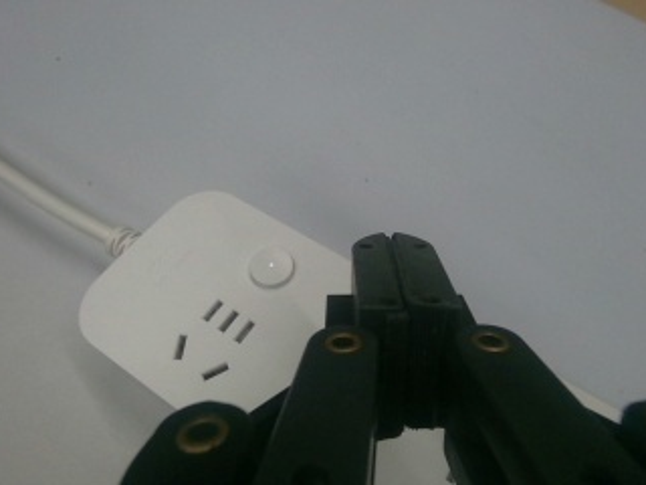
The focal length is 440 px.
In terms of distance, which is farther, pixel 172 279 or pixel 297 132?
pixel 297 132

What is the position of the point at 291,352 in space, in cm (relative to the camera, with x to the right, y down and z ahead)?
(-0.9, 3.3, 13.1)

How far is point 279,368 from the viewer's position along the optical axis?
0.129 m

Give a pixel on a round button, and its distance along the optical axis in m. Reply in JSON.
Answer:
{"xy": [273, 269], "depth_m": 0.145}

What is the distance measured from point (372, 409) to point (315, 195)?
15.2 cm

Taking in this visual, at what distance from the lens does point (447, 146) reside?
21.8 cm

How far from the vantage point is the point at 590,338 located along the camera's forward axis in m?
0.165

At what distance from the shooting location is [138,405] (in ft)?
0.505

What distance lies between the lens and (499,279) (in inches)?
7.03

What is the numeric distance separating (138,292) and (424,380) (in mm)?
102

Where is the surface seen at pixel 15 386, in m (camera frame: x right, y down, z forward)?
(-0.108, 0.051, 0.158)

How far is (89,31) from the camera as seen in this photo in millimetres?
271

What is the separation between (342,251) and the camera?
0.186 meters

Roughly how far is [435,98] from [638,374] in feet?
0.527

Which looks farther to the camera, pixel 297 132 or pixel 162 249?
pixel 297 132

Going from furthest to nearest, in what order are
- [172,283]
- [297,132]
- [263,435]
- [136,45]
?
[136,45], [297,132], [172,283], [263,435]

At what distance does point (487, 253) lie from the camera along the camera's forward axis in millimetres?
185

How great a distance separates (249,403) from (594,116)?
0.226m
